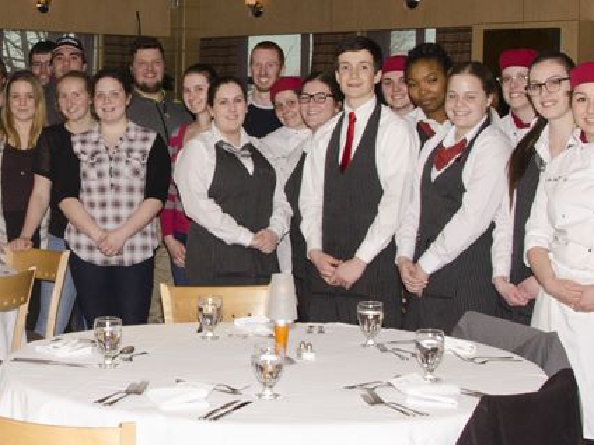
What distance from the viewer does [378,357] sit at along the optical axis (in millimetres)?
3841

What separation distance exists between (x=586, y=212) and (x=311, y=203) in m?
1.28

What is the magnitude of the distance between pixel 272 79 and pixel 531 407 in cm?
427

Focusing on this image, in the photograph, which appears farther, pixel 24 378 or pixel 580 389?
pixel 580 389

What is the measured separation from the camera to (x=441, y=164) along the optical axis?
512 cm

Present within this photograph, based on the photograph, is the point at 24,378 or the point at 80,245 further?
the point at 80,245

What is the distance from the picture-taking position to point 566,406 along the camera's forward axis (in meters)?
3.11

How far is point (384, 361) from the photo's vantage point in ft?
12.4

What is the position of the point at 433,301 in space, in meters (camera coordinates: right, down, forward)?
(0.49, 0.29, 5.17)

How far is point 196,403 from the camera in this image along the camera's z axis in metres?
3.16

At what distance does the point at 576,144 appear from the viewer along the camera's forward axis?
4.51m

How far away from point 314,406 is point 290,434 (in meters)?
0.22

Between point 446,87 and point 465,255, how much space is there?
2.42ft

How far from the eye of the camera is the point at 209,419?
306 centimetres

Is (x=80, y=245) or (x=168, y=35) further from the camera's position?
(x=168, y=35)

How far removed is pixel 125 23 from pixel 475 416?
1256 cm

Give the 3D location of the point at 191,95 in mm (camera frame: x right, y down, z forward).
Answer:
(-510, -614, 6610)

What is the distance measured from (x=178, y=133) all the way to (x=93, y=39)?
8204 mm

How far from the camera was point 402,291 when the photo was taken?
546 centimetres

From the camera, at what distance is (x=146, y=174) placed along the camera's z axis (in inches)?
232

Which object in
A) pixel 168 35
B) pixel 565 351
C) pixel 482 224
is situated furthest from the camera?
pixel 168 35

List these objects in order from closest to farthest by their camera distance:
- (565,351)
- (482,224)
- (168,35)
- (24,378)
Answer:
(24,378) → (565,351) → (482,224) → (168,35)

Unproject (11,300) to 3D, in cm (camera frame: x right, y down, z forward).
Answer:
(-104, 29, 493)
